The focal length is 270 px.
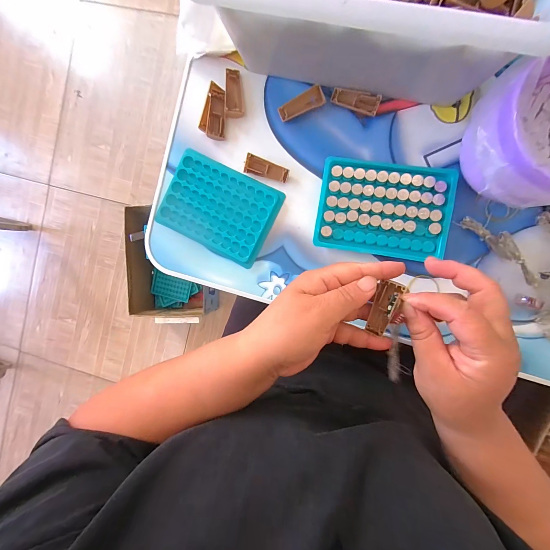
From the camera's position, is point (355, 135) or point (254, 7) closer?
point (254, 7)

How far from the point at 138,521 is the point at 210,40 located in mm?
406

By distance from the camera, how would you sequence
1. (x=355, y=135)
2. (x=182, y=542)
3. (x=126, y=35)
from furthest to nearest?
(x=126, y=35) → (x=355, y=135) → (x=182, y=542)

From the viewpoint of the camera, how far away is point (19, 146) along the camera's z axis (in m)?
0.908

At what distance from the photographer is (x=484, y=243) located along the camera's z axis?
0.275m

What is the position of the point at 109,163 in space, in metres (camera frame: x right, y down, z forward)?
(-0.544, -0.366, 0.877)

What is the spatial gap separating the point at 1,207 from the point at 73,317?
0.464 meters

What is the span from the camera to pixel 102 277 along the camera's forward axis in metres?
0.907

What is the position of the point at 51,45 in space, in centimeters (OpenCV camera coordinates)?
(-75.4, -77.1, 90.0)

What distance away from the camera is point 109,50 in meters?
0.867

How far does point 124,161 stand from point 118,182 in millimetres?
71

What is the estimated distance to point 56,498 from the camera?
0.171m

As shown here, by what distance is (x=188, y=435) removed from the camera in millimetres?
210

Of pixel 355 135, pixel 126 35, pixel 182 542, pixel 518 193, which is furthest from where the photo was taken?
pixel 126 35

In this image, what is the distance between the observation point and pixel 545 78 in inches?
8.98

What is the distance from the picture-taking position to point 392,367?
10.58 inches

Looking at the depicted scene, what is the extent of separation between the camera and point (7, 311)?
3.184 feet

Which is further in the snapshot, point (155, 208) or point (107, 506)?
point (155, 208)

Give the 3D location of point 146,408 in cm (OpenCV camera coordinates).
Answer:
(-11.2, 11.7, 23.4)

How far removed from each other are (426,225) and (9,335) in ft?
4.376

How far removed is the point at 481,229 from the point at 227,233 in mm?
264

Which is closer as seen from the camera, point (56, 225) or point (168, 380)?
point (168, 380)

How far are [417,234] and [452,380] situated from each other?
145 millimetres
